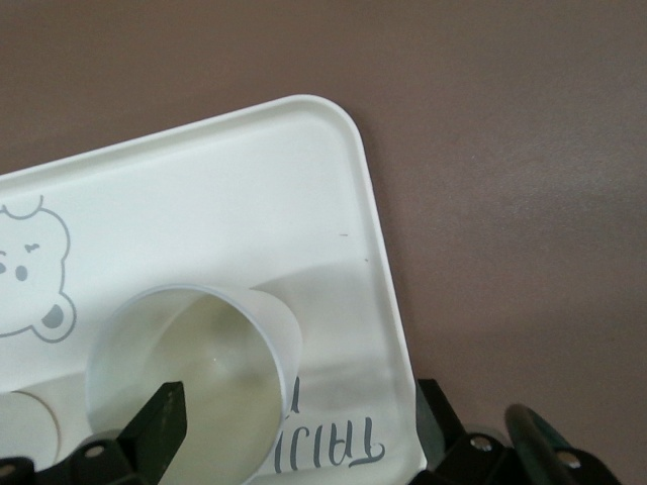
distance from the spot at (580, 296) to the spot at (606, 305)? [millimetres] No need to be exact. roughly 13 millimetres
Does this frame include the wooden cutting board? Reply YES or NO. NO
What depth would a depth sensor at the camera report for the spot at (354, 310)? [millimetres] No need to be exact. roughly 212 millimetres
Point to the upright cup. (192, 369)
